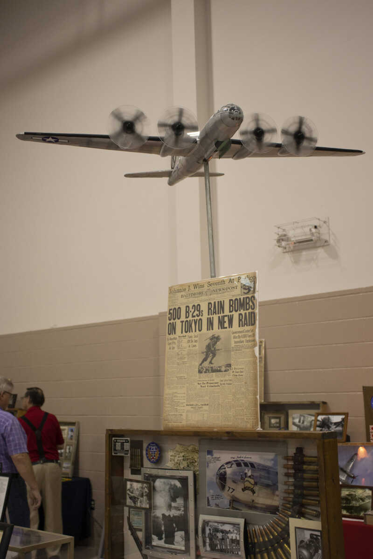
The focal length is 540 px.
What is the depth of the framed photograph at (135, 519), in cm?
221.5
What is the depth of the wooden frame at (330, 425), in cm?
397.5
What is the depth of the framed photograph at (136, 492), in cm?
223.2
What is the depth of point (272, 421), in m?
4.422
